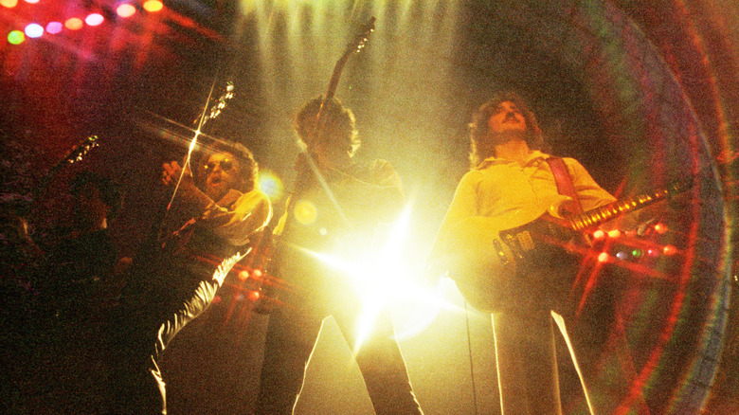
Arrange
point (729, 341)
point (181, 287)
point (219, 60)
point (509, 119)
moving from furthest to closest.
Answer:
point (219, 60)
point (729, 341)
point (509, 119)
point (181, 287)

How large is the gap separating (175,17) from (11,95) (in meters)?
1.68

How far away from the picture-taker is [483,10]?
12.4ft

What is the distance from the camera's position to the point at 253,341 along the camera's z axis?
8.48 ft

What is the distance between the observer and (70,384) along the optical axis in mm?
1893

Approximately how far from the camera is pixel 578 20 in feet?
12.4

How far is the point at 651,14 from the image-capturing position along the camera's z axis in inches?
146

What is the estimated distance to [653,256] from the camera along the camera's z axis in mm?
1900

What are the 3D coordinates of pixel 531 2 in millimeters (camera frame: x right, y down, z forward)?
(1773, -2238, 3738)

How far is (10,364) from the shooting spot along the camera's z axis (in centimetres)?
184

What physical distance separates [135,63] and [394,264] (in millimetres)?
3252

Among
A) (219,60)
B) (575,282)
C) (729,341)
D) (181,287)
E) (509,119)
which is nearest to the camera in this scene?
(575,282)

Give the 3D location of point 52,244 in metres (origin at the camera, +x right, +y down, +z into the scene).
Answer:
(-2.28, 0.27, 2.46)

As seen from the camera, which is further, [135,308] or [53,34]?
[53,34]

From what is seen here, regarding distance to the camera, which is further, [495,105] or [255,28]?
[255,28]

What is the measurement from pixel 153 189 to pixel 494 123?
2.97 metres

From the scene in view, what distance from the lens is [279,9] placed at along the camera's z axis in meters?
3.83

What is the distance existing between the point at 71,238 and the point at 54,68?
1.77m

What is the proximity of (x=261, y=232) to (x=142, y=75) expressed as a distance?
7.32 ft

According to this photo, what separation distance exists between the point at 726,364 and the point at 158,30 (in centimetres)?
623

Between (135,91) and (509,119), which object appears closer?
(509,119)

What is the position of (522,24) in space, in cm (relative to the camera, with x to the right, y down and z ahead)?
(168, -202, 377)

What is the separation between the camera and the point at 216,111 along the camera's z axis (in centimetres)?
303
